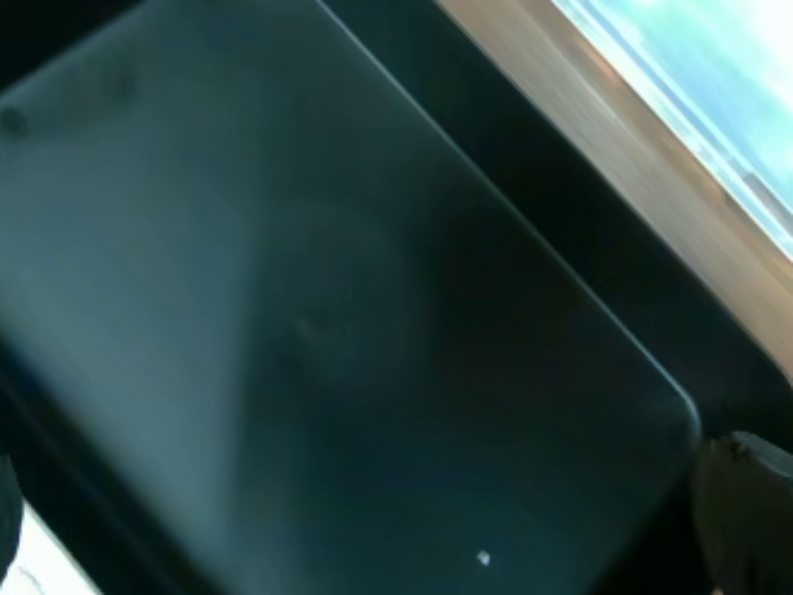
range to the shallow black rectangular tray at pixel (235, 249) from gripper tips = 168 millimetres
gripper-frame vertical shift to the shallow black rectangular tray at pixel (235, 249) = 55 millimetres down
